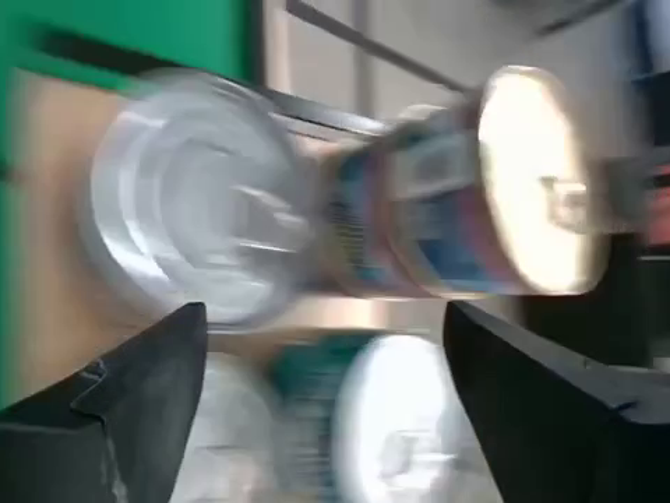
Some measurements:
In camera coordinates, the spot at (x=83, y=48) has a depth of 0.316 metres.
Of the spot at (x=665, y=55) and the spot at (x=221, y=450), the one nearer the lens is the spot at (x=221, y=450).
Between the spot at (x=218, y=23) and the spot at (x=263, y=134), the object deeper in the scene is the spot at (x=218, y=23).
